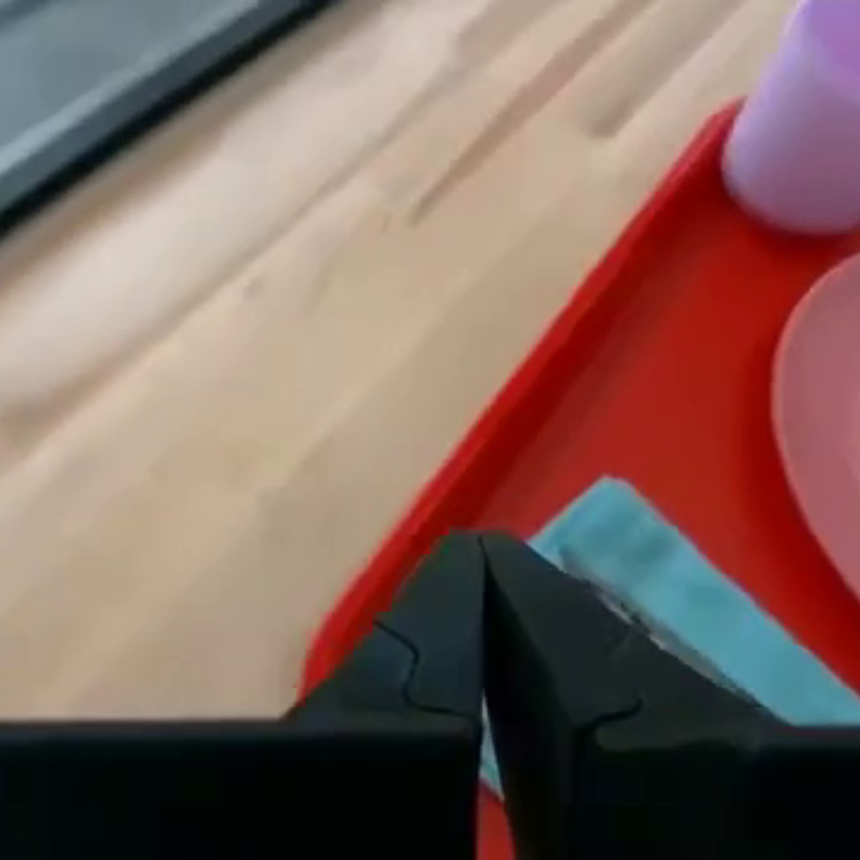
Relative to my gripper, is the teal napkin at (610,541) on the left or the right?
For alignment with the teal napkin at (610,541), the direction of travel is right.

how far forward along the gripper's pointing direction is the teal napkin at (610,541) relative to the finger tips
Looking down the gripper's axis, the fingertips are behind the teal napkin at (610,541) by 18.1 centimetres.

